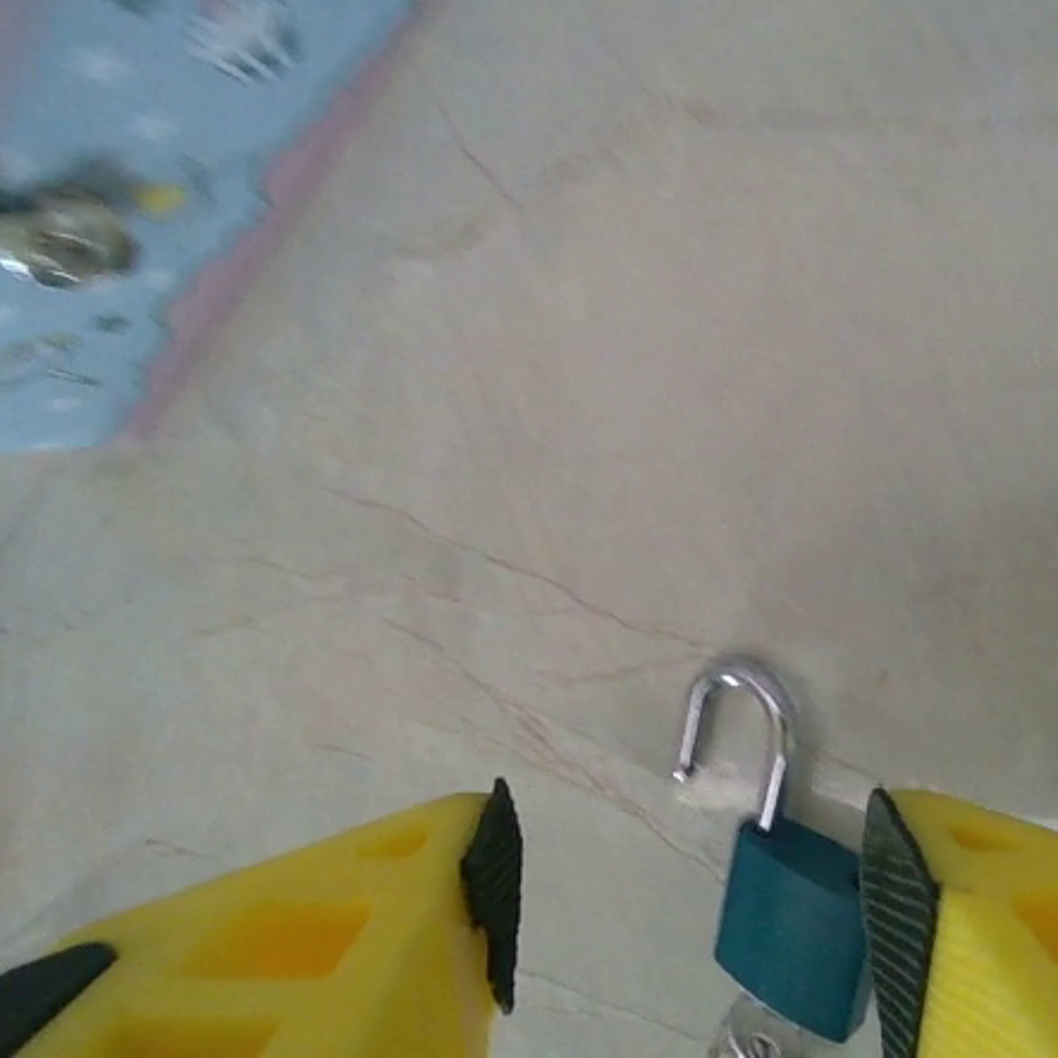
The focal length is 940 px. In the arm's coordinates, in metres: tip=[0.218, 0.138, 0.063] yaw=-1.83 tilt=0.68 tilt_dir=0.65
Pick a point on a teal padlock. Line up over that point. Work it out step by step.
Teal padlock: at (789, 927)
Spot straight below the gripper: (875, 707)
Error right in the picture ≈ -0.010 m
Error up in the picture ≈ -0.032 m
Picture right, in the arm's axes = (cos(yaw), sin(yaw)) = (cos(-1.83), sin(-1.83)) = (-0.256, -0.967)
Picture up, in the arm's axes = (-sin(yaw), cos(yaw)) = (0.967, -0.256)
Move = error right × picture right + error up × picture up = -0.010 × (-0.256, -0.967) + (-0.032) × (0.967, -0.256) = (-0.028, 0.018) m
Target = tip + move = (0.218, 0.138) + (-0.028, 0.018) = (0.190, 0.156) m
Length of the move = √((-0.028)² + 0.018²) = 0.033 m
Lined up before the move (within 0.02 m)? 0.033 ≥ 0.02, so no
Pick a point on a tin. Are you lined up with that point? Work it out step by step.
Tin: at (156, 151)
Spot straight below the gripper: (875, 707)
Error right in the picture ≈ -0.118 m
Error up in the picture ≈ 0.091 m
Picture right, in the arm's axes = (cos(yaw), sin(yaw)) = (cos(-1.83), sin(-1.83)) = (-0.256, -0.967)
Picture up, in the arm's axes = (-sin(yaw), cos(yaw)) = (0.967, -0.256)
Move = error right × picture right + error up × picture up = -0.118 × (-0.256, -0.967) + 0.091 × (0.967, -0.256) = (0.118, 0.091) m
Target = tip + move = (0.218, 0.138) + (0.118, 0.091) = (0.336, 0.229) m
Length of the move = √(0.118² + 0.091²) = 0.149 m
Lined up (within 0.02 m)? 0.149 ≥ 0.02, so no
